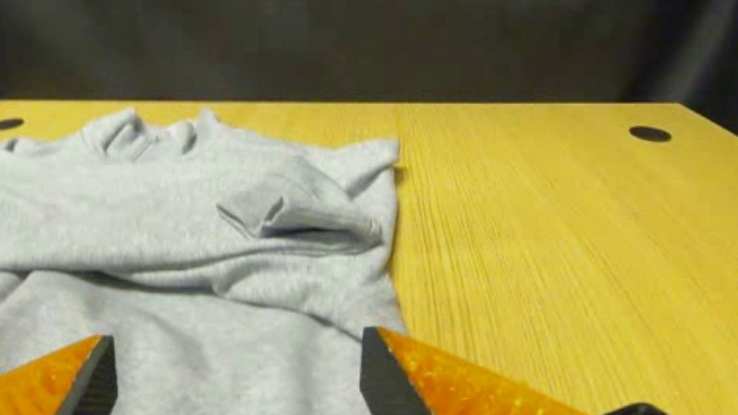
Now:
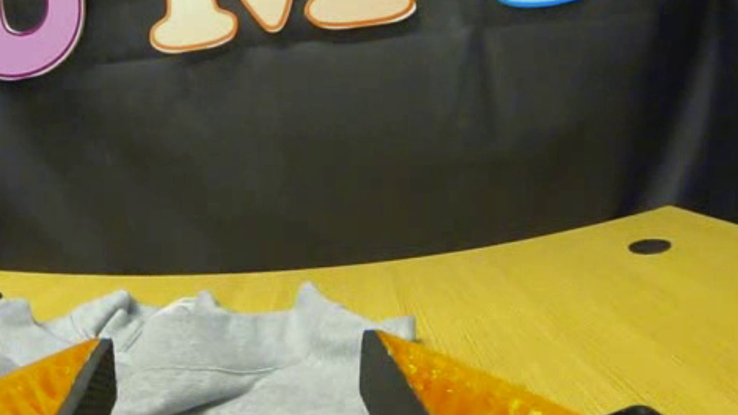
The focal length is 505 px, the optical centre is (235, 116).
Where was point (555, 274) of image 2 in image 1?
[551, 133]
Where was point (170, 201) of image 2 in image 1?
[188, 31]
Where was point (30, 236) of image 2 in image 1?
[53, 67]
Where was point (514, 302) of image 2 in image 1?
[506, 148]
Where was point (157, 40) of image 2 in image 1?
out of view
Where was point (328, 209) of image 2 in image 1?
[340, 47]
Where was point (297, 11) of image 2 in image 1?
out of view
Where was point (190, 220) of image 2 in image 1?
[207, 50]
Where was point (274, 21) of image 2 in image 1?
out of view
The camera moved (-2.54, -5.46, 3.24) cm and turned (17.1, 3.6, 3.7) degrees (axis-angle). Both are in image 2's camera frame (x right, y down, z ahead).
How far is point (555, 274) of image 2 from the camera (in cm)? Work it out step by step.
In image 1: (551, 133)
Lens distortion: too large to triangulate
Estimated depth ≈ 46.7 cm
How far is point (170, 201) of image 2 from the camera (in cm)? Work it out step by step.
In image 1: (188, 31)
Lens distortion: too large to triangulate
Estimated depth ≈ 73.0 cm
